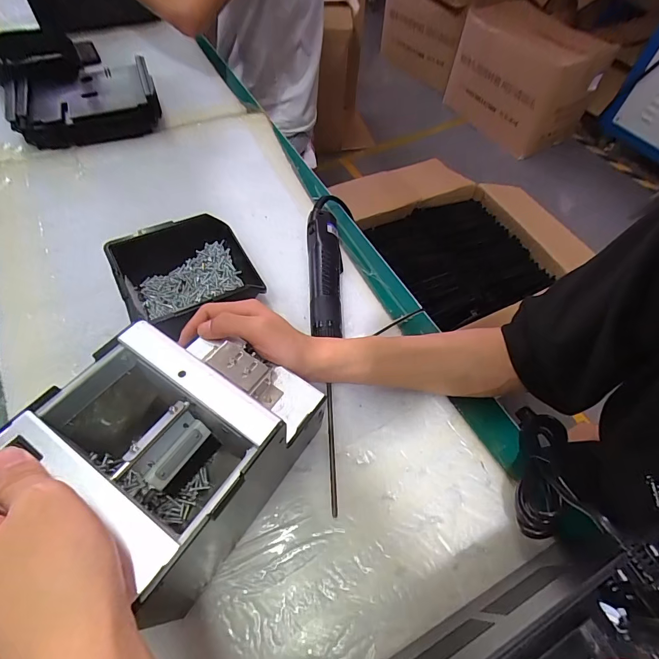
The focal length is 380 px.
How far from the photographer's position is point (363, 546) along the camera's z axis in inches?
12.70

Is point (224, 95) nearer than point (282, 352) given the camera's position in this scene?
No

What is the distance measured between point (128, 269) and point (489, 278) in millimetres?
835

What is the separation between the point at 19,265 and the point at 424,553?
53.8 cm

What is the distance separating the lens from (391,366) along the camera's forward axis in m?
0.360

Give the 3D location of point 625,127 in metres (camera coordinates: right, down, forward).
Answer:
(1.337, -0.912, 1.731)

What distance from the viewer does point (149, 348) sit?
0.820 feet

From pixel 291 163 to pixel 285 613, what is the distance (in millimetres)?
567

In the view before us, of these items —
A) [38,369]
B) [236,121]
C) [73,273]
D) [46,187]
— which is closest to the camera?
[38,369]

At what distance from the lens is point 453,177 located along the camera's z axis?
1.260 m

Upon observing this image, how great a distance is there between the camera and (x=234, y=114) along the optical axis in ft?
2.140

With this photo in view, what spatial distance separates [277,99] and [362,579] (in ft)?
3.273

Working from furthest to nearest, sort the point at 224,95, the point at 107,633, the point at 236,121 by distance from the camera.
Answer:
the point at 224,95
the point at 236,121
the point at 107,633

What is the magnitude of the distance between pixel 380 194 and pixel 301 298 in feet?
3.000

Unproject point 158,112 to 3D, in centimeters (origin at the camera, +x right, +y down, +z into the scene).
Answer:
(-26.6, -33.8, 59.6)

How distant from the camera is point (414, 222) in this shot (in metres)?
1.087

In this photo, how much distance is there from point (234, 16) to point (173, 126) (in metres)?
0.302

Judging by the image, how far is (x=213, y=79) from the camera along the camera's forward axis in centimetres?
72.5

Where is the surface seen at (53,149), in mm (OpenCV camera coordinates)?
(-413, -269, 573)

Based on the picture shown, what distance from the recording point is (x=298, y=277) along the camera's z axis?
48.1cm

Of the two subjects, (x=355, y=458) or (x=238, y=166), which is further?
(x=238, y=166)

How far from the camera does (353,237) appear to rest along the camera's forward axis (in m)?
0.536

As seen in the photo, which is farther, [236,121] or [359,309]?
[236,121]
